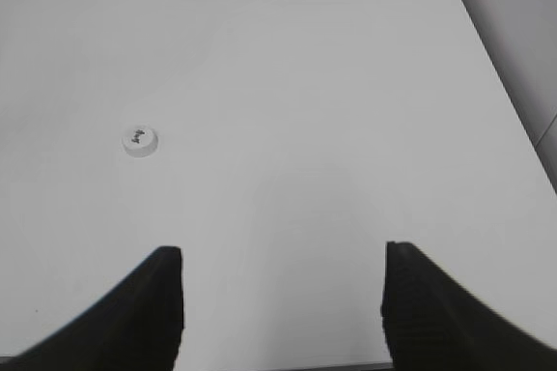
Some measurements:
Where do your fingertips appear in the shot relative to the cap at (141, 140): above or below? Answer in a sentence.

In the shot, the fingertips are below the cap at (141, 140).

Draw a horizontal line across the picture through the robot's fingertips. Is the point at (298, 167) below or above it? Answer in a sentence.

In the picture, the point at (298, 167) is above the robot's fingertips.

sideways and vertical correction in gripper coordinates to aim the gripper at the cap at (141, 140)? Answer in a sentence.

It's 5.1 inches left and 3.0 inches down.

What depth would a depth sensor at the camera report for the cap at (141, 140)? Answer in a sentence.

The cap at (141, 140) sits about 17.5 inches away.

